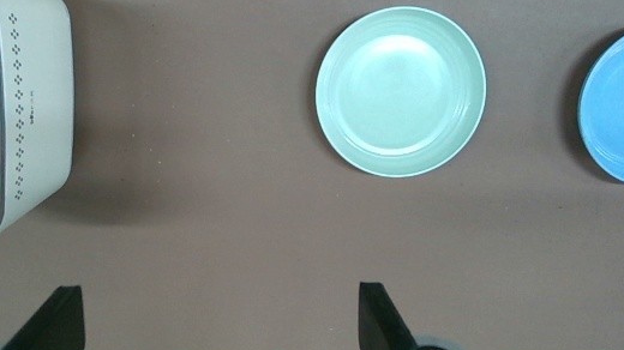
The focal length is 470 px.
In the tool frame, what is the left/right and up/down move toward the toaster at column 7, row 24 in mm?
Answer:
Left: 197 mm, then up: 122 mm.
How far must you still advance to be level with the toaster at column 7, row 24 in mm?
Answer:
About 237 mm.
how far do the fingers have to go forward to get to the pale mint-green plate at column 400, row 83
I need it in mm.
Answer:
About 397 mm.
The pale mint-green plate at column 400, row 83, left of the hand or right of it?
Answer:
Right.
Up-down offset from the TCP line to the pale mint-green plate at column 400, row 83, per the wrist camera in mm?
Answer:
Up: 70 mm.
